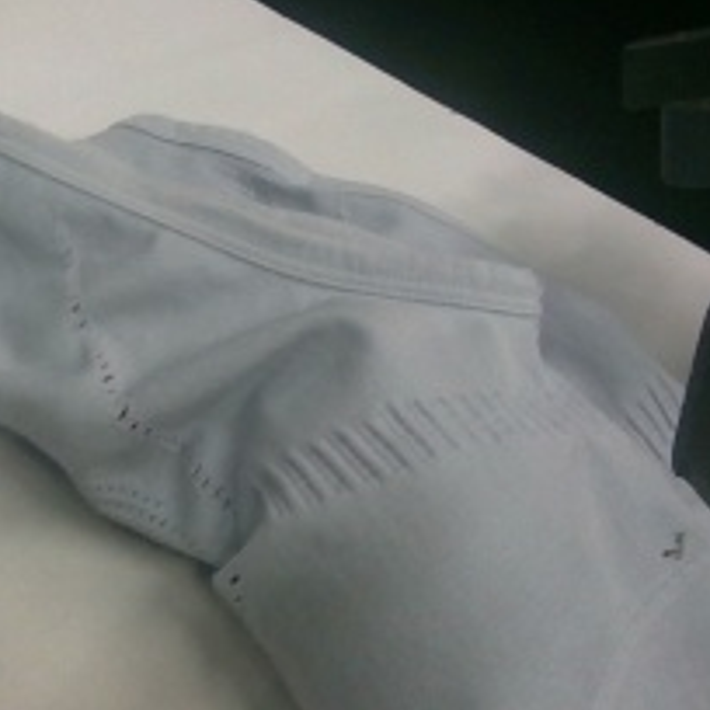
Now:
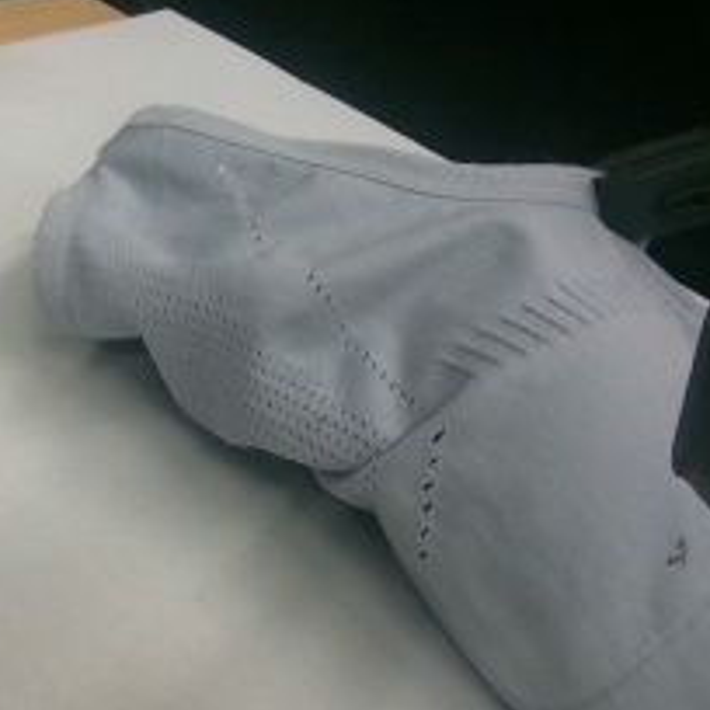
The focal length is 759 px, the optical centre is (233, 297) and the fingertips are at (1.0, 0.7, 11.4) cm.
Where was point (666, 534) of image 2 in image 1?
[659, 530]
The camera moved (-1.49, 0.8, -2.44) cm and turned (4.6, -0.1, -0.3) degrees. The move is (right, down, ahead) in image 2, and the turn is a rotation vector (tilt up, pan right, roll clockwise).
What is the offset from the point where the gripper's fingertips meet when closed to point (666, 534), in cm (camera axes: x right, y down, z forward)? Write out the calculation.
Match in image 1: (659, 530)
Lens distortion: small
Corrected for the turn = (659, 530) rotated by (-4.6, 0.1, 0.3) degrees = (672, 601)
Disparity in y = 601 - 534 = 67 px
Pixels from centre = 601 - 297 = 304 px
Depth = (focal length * move down - pixels from centre * move ahead) / disparity = (759 * 0.8 - 304 * (-2.44)) / 67 = (607.2 - (-741.76)) / 67 = 1348.96 / 67 = 20.1 cm
Right of the camera = (x - centre x) * depth / focal length = (666 - 233) * 20.1 / 759 = 11.5 cm
Down from the camera = (y - centre y) * depth / focal length = (534 - 297) * 20.1 / 759 = 6.3 cm
Offset = (right, down, depth) - fingertips = (11.5, 6.3, 20.1) - (1.0, 0.7, 11.4) = (10.5, 5.6, 8.7) cm
Between the fingers? no
